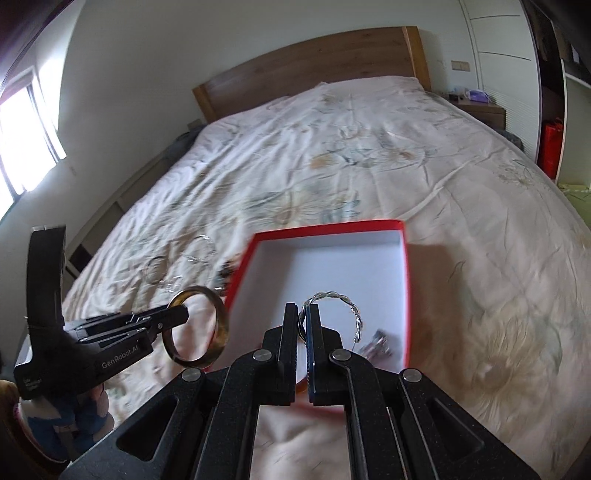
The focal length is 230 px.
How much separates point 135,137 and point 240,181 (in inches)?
64.97

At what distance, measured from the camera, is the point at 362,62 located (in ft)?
3.785

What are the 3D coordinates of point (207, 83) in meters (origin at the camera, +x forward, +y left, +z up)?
(1.409, 0.796, 1.423)

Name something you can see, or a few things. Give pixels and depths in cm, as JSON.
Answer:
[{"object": "bed", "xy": [369, 129], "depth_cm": 60.7}, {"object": "box", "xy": [406, 281], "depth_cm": 21.1}]

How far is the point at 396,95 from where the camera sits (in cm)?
88.7

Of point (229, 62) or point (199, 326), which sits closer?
point (199, 326)

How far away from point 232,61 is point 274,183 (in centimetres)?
163.1

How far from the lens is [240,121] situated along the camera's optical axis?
1256mm

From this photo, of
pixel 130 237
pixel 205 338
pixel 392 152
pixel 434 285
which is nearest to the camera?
pixel 434 285

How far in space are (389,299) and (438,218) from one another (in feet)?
0.467

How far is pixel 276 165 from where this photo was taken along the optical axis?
586mm

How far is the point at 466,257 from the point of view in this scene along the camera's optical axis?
0.221 m

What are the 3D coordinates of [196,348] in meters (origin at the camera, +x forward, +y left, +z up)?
(0.271, 0.144, -0.133)

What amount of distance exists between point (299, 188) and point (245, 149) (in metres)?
0.503

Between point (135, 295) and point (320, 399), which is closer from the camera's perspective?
point (320, 399)

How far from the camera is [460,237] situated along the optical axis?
239 millimetres

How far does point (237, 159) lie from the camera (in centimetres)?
75.7

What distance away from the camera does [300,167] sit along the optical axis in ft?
1.712
